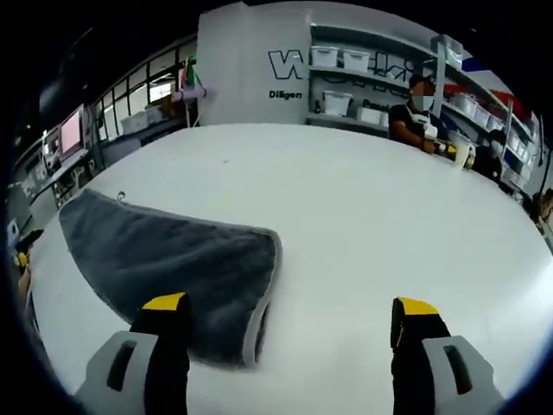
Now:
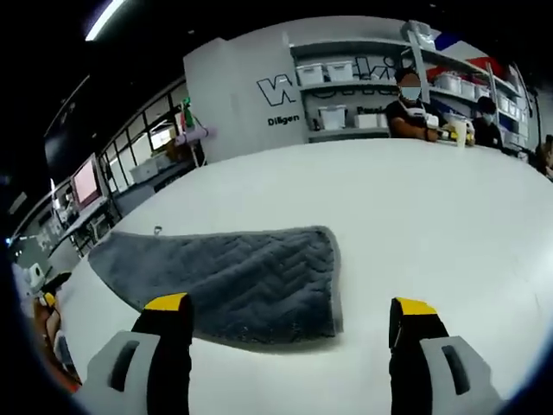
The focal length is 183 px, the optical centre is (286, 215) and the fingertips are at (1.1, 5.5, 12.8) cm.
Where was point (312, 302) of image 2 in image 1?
[231, 324]
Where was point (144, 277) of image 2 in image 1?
[97, 250]
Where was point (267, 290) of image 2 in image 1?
[195, 295]
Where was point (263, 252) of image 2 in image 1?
[204, 248]
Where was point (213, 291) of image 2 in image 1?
[146, 282]
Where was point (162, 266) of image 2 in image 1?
[114, 241]
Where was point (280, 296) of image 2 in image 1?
[205, 306]
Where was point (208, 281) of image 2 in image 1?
[145, 269]
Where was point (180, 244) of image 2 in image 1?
[133, 217]
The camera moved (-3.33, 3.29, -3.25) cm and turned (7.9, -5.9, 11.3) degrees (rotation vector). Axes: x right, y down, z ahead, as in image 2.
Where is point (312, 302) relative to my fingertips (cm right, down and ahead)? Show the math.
Match in image 1: (231, 324)
Lens distortion: too large to triangulate
Depth: about 12.8 cm
Right of the camera: about 1.9 cm
Down from the camera: about 6.6 cm
Offset = (right, down, depth) - fingertips = (1.9, 6.6, 12.8) - (1.1, 5.5, 12.8) = (0.8, 1.1, 0.0) cm
Is that point where the fingertips would close? maybe
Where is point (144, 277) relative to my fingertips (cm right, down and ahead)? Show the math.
Match in image 1: (97, 250)
Lens distortion: too large to triangulate
Depth: about 20.7 cm
Right of the camera: about -22.0 cm
Down from the camera: about 9.6 cm
Offset = (right, down, depth) - fingertips = (-22.0, 9.6, 20.7) - (1.1, 5.5, 12.8) = (-23.1, 4.1, 7.9) cm
Is that point where the fingertips would close? no
